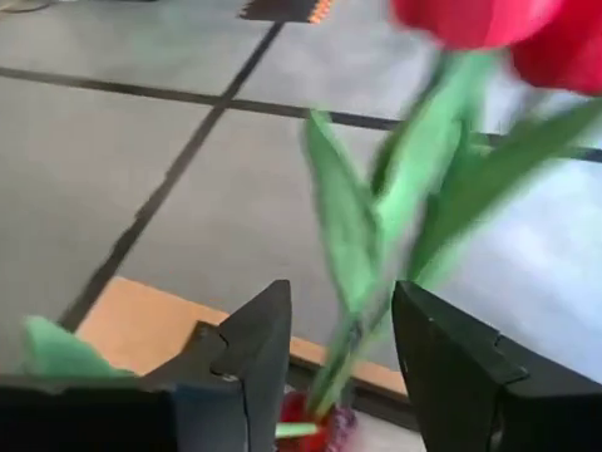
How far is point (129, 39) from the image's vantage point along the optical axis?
2327mm

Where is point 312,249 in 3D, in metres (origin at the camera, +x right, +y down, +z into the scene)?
(0.038, 0.076, 1.324)

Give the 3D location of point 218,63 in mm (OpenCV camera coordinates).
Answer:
(-421, -830, 2071)

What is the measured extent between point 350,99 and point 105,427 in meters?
1.85

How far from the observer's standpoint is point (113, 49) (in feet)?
7.49

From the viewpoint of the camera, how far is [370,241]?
135 millimetres

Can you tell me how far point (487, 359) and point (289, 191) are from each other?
4.721 ft

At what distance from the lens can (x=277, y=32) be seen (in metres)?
2.18

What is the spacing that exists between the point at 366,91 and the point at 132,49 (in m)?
1.38

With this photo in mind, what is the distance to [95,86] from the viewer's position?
2093mm

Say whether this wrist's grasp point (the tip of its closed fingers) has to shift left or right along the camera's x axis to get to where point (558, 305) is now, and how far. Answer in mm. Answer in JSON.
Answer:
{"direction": "right", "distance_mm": 667}

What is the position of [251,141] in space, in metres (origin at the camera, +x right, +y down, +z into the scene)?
(-0.207, -0.351, 1.686)

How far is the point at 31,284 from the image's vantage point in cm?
136.9

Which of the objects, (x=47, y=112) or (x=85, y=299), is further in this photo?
(x=47, y=112)

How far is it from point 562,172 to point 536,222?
242 millimetres

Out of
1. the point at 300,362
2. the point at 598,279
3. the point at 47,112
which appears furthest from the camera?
the point at 47,112

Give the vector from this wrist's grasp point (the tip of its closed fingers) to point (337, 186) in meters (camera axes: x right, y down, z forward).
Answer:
(0.004, -0.033, 0.028)

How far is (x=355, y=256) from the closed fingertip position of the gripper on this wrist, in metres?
0.03

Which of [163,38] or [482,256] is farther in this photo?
[163,38]

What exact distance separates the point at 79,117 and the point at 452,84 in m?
2.19

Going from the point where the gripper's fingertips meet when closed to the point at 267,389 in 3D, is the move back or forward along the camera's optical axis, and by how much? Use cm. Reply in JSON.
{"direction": "back", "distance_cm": 2.5}

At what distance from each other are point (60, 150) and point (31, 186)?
0.22 metres

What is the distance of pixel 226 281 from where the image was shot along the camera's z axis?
50.60 inches

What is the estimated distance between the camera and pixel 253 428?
0.237ft

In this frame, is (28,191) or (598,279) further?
(28,191)

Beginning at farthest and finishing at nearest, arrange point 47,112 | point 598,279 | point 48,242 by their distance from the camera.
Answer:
point 47,112
point 48,242
point 598,279

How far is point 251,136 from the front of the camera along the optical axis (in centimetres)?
170.2
